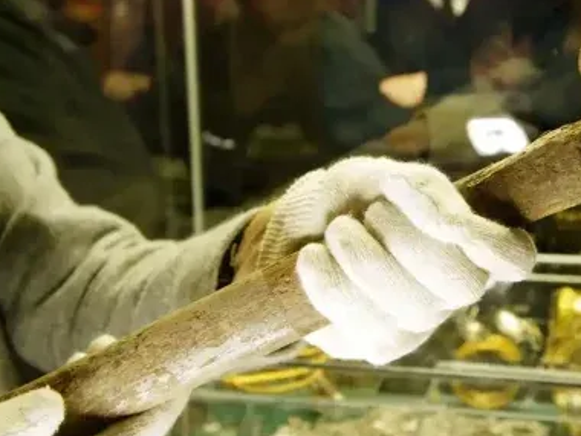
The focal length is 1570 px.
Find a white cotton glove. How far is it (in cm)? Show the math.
Pixel: (387, 253)
Opposite edges: (265, 237), (531, 268)
Span in the image = sqrt((531 - 265)**2 + (268 - 237)**2) = 268 px
Real span ~ 10.8 cm
Distance from the camera = focal length * real span / span in the image = 1570 * 10.8 / 268 = 63.3 cm
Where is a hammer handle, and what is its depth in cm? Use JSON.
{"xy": [283, 296], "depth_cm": 64.9}
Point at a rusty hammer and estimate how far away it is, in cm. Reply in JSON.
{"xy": [503, 188], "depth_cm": 64.4}
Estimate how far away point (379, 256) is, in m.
0.627
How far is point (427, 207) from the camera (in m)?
0.619
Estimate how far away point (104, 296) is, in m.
0.849
